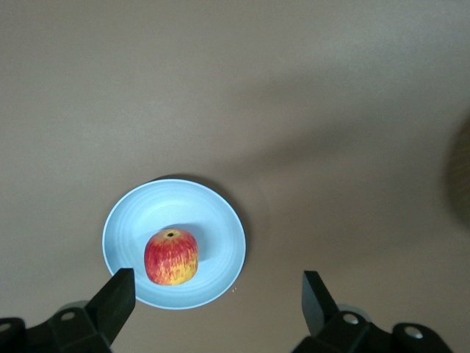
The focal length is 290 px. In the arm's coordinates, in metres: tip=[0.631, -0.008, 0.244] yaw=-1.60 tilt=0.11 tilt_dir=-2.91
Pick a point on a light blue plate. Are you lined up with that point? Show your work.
Light blue plate: at (212, 212)
Going straight down, the gripper lands at: (224, 189)
Gap right in the picture: about -0.018 m
Gap up in the picture: about -0.033 m
Picture right, in the arm's axes = (cos(yaw), sin(yaw)) = (cos(-1.60), sin(-1.60)) = (-0.029, -1.000)
Picture up, in the arm's axes = (-sin(yaw), cos(yaw)) = (1.000, -0.029)
Move = gap right * picture right + gap up * picture up = -0.018 * (-0.029, -1.000) + (-0.033) * (1.000, -0.029) = (-0.032, 0.019) m
Target = tip + move = (0.631, -0.008) + (-0.032, 0.019) = (0.599, 0.011) m
Length of the move = sqrt((-0.032)^2 + 0.019^2) = 0.037 m
Lined up (within 0.02 m)? 0.037 >= 0.02, so no
